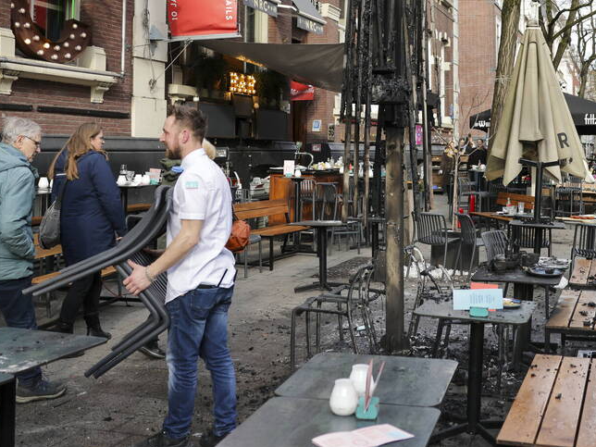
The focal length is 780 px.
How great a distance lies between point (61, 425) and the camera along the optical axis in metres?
5.21

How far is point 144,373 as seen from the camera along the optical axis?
6.39 m

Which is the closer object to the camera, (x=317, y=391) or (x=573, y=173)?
(x=317, y=391)

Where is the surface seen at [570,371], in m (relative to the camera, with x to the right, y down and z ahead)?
(1.64, 0.89, 4.65)

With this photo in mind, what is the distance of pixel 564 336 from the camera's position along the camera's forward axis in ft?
22.3

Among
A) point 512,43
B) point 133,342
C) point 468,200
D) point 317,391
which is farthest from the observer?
point 468,200

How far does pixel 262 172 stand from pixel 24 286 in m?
11.9

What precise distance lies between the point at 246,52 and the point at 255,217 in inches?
143

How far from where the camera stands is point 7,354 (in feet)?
12.2

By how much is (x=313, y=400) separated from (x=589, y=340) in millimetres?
4767

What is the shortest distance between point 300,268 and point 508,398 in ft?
21.0

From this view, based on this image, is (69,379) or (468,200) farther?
(468,200)

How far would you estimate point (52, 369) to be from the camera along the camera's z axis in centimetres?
652

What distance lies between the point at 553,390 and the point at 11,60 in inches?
327

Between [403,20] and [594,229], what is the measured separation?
6.91 m

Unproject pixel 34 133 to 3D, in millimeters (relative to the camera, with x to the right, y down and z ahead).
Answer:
(-1830, -627, 5457)

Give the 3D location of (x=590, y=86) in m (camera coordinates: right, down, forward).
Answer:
(25.90, -12.11, 67.36)

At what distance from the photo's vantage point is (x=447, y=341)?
6.57m

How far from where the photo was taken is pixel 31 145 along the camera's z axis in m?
5.44

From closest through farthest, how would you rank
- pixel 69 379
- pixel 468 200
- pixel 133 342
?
pixel 133 342, pixel 69 379, pixel 468 200

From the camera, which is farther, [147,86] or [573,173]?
[147,86]

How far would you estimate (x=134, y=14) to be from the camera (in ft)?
41.4

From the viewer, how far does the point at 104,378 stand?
6233 mm
